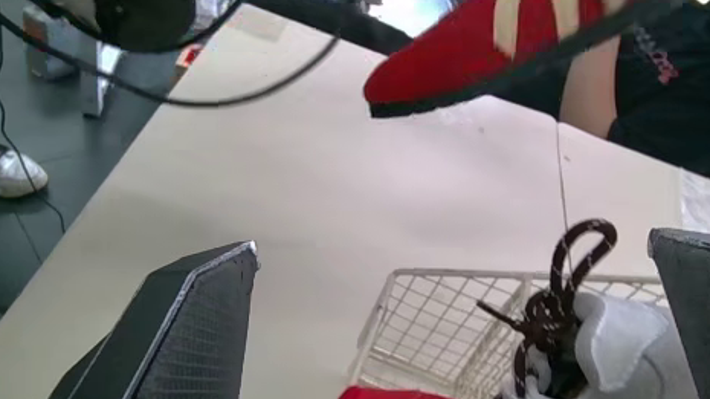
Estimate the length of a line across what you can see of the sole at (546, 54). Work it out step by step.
Real size ≈ 14.7 cm
Edges: (389, 117), (680, 2)
Size in pixels = √((680 - 389)² + (117 - 2)²) = 313 px
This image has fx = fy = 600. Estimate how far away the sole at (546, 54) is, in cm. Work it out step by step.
Depth = focal length · real size / size in pixels = 600 · 14.7 / 313 = 28.2 cm
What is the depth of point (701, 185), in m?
0.719
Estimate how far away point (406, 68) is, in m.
0.296
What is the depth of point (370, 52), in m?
0.663
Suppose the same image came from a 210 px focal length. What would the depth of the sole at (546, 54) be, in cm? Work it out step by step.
Depth = focal length · real size / size in pixels = 210 · 14.7 / 313 = 9.9 cm
